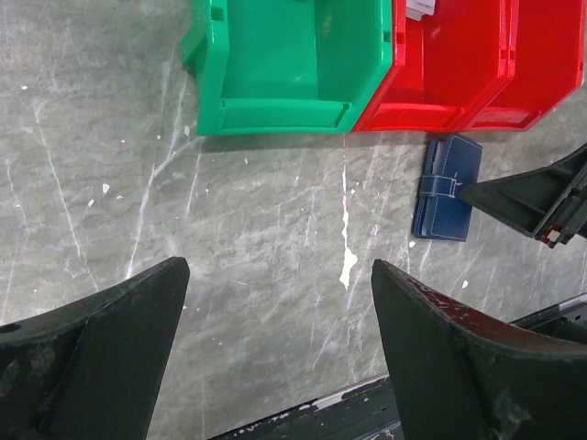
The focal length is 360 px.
How far does the surface at 119,132 lie from the point of view of this shot in centimeters? Leave out the unit.
Answer: 23.6
How far does the surface at 325,54 lie from the point of view of this shot in centimeters? Leave out the unit.
Answer: 28.5
How far does the surface at 149,59 lie from the point of view of this shot in centimeters? Leave out the unit.
Answer: 23.9
How far does the surface at 548,299 lie from the point of view of this shot in centimeters? Leave out the unit.
Answer: 51.6
How far does the surface at 395,98 lie from the point of view of this shot in centimeters? Leave out the unit.
Answer: 33.9
How far does the surface at 541,250 lie from the point of view of this shot in centimeters? Leave out the unit.
Answer: 49.2
Find the distance between the surface at 258,359 and the camera. [centimeters] Leave out the unit.
Answer: 30.6
